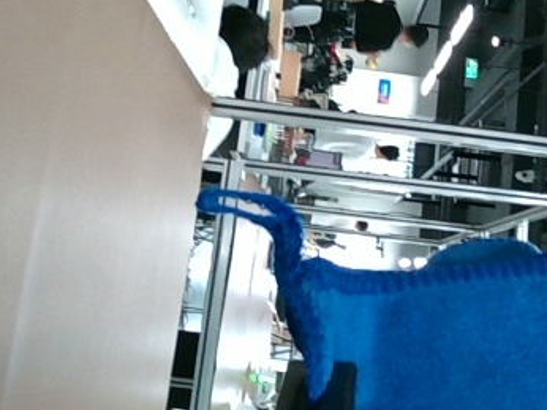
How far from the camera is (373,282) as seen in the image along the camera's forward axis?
181 millimetres

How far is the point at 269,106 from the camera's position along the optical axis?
4.655 ft

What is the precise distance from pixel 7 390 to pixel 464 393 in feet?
2.018

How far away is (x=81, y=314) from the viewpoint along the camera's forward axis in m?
0.854

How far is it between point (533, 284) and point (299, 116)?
4.125 feet

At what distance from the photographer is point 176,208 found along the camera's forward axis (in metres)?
1.290

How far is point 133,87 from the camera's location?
942 mm

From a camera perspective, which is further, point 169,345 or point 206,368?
point 206,368

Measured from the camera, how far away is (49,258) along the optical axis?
2.413ft

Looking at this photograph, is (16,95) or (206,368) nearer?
(16,95)

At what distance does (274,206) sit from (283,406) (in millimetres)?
49

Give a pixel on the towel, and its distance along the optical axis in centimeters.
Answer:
[509, 390], 16.9 centimeters

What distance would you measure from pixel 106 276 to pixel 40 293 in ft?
0.685

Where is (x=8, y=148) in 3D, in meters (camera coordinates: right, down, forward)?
(-0.248, -0.055, 0.616)

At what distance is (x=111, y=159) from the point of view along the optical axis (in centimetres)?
88.9

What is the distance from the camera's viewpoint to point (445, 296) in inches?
7.06

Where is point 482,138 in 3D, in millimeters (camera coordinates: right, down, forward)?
(481, -153, 1356)

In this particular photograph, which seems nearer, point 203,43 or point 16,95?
point 16,95
